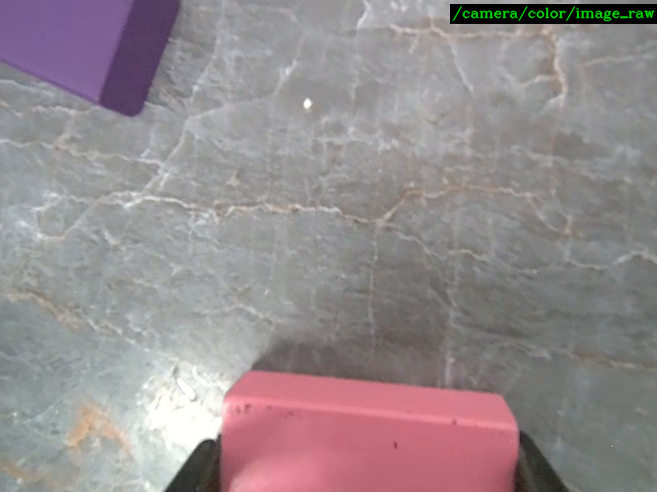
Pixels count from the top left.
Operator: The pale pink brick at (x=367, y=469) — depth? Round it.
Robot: roughly 0.09m
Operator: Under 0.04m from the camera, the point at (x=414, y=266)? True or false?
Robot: false
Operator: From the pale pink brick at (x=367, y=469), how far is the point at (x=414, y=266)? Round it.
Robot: roughly 0.04m
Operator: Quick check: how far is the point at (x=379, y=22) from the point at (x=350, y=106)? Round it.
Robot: roughly 0.02m
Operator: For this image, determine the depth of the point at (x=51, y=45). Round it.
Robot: roughly 0.09m
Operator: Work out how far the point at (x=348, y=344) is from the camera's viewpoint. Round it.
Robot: roughly 0.10m
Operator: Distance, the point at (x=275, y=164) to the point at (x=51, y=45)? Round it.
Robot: roughly 0.05m
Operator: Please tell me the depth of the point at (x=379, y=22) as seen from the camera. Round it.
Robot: roughly 0.10m
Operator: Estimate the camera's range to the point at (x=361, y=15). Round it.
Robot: roughly 0.10m
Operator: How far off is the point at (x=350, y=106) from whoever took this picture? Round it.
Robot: roughly 0.10m
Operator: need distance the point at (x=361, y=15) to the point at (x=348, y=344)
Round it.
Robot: roughly 0.07m
